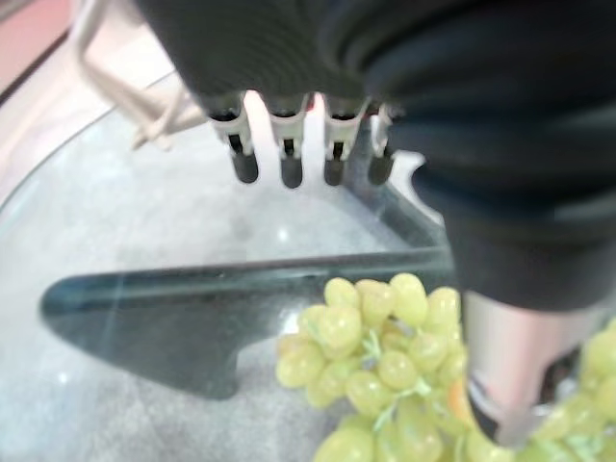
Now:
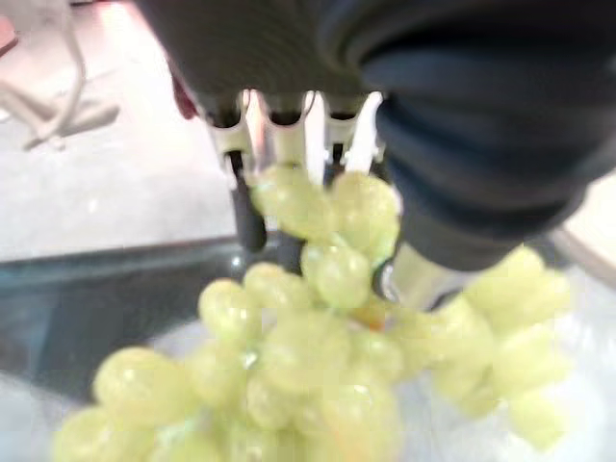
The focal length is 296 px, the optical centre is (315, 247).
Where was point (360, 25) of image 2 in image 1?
on the gripper
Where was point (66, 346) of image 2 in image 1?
[194, 379]
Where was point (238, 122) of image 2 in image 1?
on the gripper
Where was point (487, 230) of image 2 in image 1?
on the gripper
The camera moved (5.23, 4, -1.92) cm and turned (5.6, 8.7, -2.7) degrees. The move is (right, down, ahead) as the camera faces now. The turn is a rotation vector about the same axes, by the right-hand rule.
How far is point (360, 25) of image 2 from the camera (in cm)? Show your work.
In image 1: it moves with the camera, so can't triangulate
Depth ≈ 4.7 cm
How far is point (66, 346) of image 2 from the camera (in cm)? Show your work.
In image 1: (194, 379)
Lens distortion: small
With the camera's turn undone = (194, 379) rotated by (-5.6, -8.7, 2.7) degrees = (121, 421)
Disparity in y = 421 - 346 = 75 px
Pixels from centre = 421 - 247 = 174 px
Depth = (focal length * move down - pixels from centre * move ahead) / disparity = (296 * 4 - 174 * (-1.92)) / 75 = (1184 - (-334.08)) / 75 = 1518.08 / 75 = 20.2 cm
